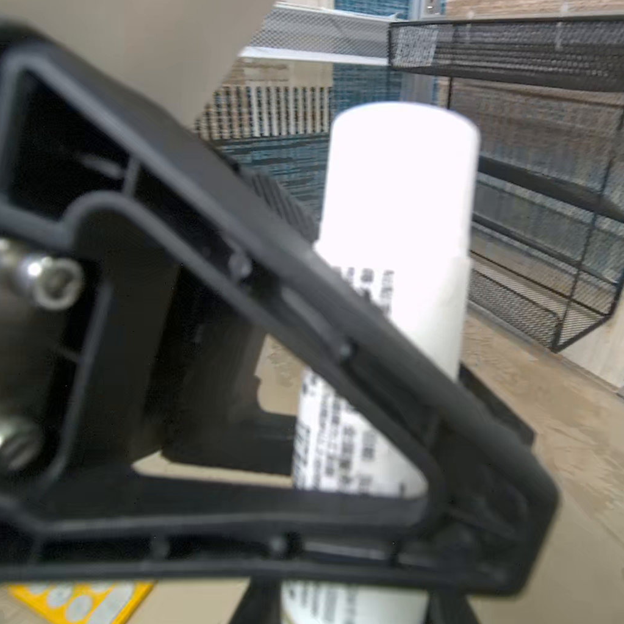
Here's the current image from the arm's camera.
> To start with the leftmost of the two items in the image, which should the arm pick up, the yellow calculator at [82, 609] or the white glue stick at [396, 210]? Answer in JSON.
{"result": "the yellow calculator"}
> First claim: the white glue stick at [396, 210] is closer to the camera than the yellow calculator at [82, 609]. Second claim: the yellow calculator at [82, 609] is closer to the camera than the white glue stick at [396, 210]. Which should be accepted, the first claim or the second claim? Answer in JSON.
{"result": "the first claim"}
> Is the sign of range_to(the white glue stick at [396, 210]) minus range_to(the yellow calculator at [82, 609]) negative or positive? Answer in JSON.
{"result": "negative"}
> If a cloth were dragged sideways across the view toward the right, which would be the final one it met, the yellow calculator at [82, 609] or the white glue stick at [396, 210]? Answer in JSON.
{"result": "the white glue stick"}
